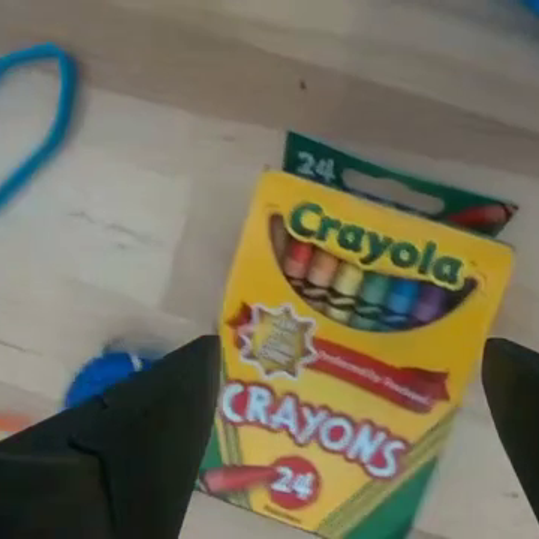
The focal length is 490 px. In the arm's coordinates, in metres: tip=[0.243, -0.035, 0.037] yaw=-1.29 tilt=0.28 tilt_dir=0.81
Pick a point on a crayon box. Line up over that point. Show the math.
Crayon box: pixel (367, 285)
Going straight down, the gripper lands at: (369, 328)
Error right in the image ≈ -0.001 m
Error up in the image ≈ 0.012 m
Image right, in the arm's axes = (cos(yaw), sin(yaw)) = (cos(-1.29), sin(-1.29)) = (0.277, -0.961)
Image up, in the arm's axes = (-sin(yaw), cos(yaw)) = (0.961, 0.277)
Move = error right * image right + error up * image up = -0.001 * (0.277, -0.961) + 0.012 * (0.961, 0.277) = (0.011, 0.004) m
Goal = tip + move = (0.243, -0.035) + (0.011, 0.004) = (0.254, -0.031) m
Distance to move = sqrt(0.011^2 + 0.004^2) = 0.012 m
Lined up before the move (within 0.02 m)? 0.012 < 0.02, so yes
